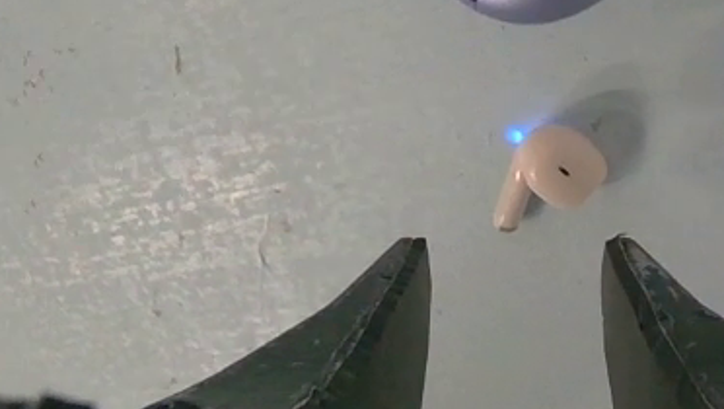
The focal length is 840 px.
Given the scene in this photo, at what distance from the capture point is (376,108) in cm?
19.2

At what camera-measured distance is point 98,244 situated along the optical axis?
0.872ft

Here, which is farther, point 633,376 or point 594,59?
point 594,59

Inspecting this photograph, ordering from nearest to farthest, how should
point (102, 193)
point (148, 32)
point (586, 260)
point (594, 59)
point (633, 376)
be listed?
point (633, 376)
point (594, 59)
point (586, 260)
point (148, 32)
point (102, 193)

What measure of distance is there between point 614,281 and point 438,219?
0.07 m

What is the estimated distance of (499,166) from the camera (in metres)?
0.18

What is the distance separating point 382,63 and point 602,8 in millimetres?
52

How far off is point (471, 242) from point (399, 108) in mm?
35

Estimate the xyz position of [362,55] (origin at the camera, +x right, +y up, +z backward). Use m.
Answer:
(0.001, 0.033, -0.187)

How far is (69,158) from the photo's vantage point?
10.05 inches

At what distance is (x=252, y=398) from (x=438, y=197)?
0.387 ft

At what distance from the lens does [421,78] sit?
0.18 m

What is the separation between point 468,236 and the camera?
0.19 metres

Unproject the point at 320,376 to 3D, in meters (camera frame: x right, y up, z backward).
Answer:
(-0.004, -0.017, -0.087)

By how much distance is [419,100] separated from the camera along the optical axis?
0.18 meters

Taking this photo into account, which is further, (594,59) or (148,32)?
(148,32)

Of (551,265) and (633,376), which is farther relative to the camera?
(551,265)

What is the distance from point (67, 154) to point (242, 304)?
6.6cm

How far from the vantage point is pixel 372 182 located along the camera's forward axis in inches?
7.93

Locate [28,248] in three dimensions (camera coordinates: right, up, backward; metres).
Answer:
(-0.101, -0.013, -0.284)

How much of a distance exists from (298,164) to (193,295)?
6.4 cm

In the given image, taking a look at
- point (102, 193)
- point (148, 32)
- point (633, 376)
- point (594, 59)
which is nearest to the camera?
point (633, 376)

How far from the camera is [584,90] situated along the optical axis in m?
0.16
